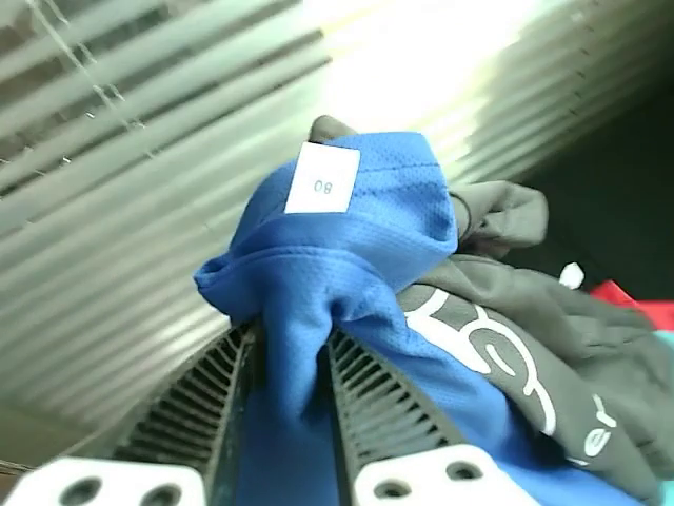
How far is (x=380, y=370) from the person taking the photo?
10.5 cm

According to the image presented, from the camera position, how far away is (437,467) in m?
0.075

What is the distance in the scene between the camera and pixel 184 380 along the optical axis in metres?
0.100

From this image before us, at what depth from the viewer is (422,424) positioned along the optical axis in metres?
0.088

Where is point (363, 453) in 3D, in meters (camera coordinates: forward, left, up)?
(0.081, -0.006, -0.035)

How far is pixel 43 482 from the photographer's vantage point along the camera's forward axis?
69 mm

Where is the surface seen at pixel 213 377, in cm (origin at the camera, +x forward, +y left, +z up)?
(10.1, 2.4, -2.8)

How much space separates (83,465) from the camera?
0.072m

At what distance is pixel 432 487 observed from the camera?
0.236 ft

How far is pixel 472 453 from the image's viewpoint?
0.078 meters

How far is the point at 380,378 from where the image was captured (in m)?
0.103

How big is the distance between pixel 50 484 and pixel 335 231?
76 mm

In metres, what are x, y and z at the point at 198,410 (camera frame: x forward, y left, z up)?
(0.092, 0.024, -0.031)
